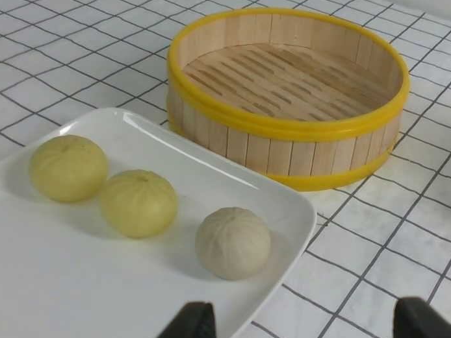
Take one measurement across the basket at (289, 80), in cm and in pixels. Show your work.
True span ≈ 22.4 cm
Edge pixels: (174, 39), (396, 138)
Span in the image = √((396 - 174)² + (138 - 39)²) = 243 px
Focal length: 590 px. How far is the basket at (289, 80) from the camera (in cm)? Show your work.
Depth = focal length · true span / span in the image = 590 · 22.4 / 243 = 54.4 cm
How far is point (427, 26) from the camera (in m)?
0.786
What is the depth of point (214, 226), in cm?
39.8
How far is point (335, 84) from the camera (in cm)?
58.3
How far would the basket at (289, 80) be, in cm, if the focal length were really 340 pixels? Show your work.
Depth = focal length · true span / span in the image = 340 · 22.4 / 243 = 31.3 cm
